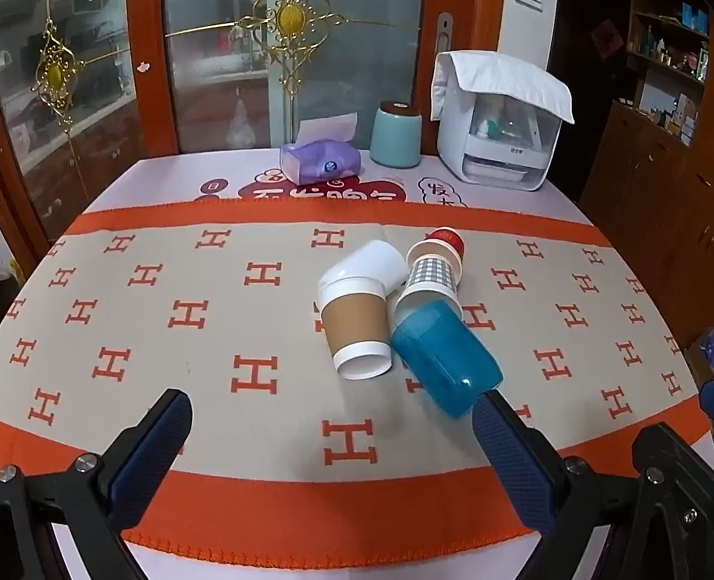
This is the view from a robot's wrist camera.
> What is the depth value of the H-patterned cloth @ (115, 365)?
Around 28.7 cm
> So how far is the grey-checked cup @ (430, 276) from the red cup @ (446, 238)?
Around 8.7 cm
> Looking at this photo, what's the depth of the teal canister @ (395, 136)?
Around 63.9 cm
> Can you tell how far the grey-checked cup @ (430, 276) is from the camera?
Around 34.0 cm
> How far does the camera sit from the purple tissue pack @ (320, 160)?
Around 58.0 cm
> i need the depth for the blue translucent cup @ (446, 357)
Around 28.6 cm
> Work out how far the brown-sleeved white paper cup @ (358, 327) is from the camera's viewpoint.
Around 29.5 cm
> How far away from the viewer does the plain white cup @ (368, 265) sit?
Around 35.7 cm
